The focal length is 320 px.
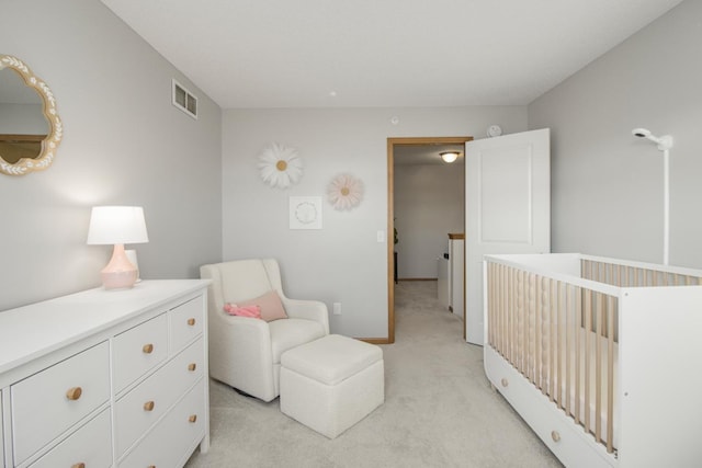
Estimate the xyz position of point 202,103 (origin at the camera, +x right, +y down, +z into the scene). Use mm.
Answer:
(-1268, -1114, 2734)

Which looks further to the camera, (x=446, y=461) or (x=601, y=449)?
(x=446, y=461)

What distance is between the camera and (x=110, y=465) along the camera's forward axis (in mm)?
1028

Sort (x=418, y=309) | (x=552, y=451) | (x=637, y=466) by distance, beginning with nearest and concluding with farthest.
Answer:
1. (x=637, y=466)
2. (x=552, y=451)
3. (x=418, y=309)

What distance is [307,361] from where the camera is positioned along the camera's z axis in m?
1.86

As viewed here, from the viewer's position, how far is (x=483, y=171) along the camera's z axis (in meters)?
3.02

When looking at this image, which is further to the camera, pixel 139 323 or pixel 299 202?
pixel 299 202

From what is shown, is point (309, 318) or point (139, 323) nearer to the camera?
point (139, 323)

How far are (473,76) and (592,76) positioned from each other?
0.82 meters

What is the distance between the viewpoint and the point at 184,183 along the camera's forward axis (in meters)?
2.46

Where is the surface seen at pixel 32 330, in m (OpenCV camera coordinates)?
(-0.92, 0.28, 0.93)

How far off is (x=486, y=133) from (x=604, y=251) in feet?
4.98

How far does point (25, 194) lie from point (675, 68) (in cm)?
316

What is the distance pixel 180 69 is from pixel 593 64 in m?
2.99

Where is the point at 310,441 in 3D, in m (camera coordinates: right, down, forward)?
(-0.22, 1.12, 1.73)

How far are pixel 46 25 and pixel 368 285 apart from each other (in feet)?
8.96

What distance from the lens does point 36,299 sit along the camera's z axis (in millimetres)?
1295

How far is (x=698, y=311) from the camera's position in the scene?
3.80 feet

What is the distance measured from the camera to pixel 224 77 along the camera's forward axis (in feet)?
8.13

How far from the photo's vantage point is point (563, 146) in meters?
2.70

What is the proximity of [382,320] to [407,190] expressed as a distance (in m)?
4.04

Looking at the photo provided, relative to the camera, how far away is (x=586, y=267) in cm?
229

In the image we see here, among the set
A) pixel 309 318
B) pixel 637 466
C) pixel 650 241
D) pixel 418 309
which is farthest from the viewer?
pixel 418 309
